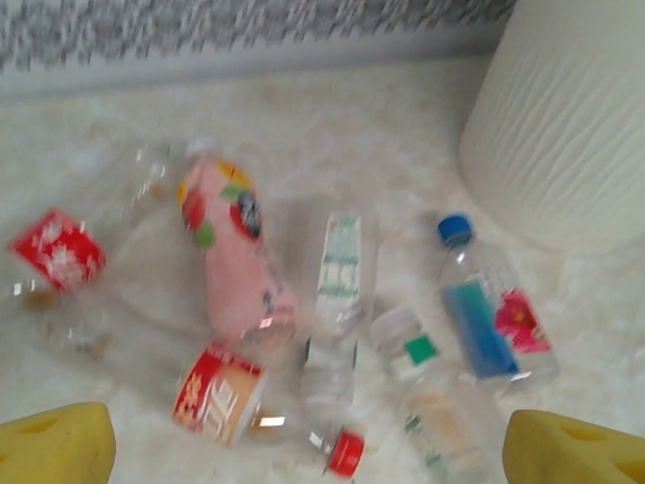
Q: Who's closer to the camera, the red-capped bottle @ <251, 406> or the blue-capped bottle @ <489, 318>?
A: red-capped bottle
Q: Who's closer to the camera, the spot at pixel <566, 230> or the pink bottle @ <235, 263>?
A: pink bottle @ <235, 263>
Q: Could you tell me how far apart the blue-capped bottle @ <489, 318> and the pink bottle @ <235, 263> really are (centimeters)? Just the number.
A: 20.4
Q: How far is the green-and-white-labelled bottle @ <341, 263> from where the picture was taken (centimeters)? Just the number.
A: 37.8
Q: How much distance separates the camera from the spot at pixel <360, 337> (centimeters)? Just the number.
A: 41.1
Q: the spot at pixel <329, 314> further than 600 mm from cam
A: No
